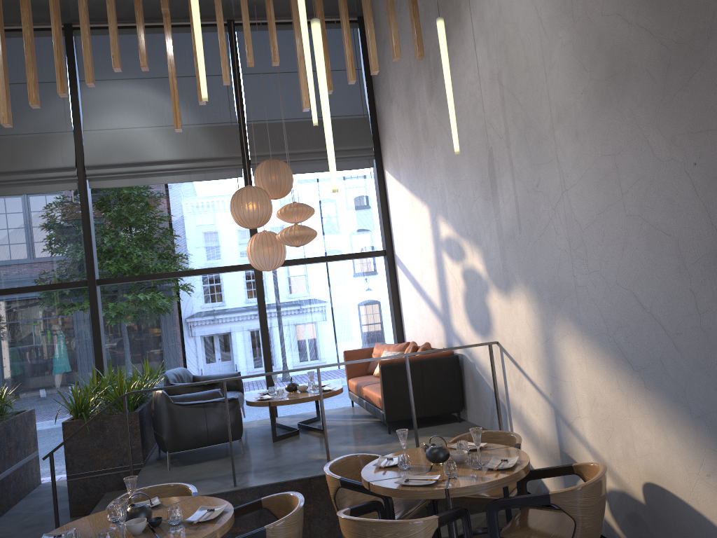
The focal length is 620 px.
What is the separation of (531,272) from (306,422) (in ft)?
12.1

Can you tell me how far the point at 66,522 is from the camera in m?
5.76

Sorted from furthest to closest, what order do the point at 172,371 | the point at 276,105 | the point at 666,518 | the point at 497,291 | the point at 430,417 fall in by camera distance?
1. the point at 276,105
2. the point at 172,371
3. the point at 430,417
4. the point at 497,291
5. the point at 666,518

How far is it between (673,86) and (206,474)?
4.61 metres

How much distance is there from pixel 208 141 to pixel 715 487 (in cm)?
694

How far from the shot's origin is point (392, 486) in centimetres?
370

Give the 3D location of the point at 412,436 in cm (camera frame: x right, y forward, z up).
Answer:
(52, 600, -161)

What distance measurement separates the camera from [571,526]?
362 centimetres

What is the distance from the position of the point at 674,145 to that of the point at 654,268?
25.9 inches

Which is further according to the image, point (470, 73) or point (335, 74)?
point (335, 74)

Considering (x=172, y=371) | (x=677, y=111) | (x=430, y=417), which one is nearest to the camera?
(x=677, y=111)

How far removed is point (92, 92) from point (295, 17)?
3.67 metres

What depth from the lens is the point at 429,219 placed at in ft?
22.7

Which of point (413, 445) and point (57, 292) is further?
point (57, 292)

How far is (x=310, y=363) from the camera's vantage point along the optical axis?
8432mm

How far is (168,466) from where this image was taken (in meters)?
5.75

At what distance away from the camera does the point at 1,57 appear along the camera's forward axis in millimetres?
5193

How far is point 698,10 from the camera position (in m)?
2.84

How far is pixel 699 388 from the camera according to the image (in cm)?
309

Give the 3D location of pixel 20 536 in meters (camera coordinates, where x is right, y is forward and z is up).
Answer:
(-2.98, 5.48, -2.36)

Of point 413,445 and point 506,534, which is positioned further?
point 413,445

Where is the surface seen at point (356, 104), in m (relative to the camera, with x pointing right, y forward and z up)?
(-0.03, 8.67, 2.29)

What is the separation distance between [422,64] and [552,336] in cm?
348
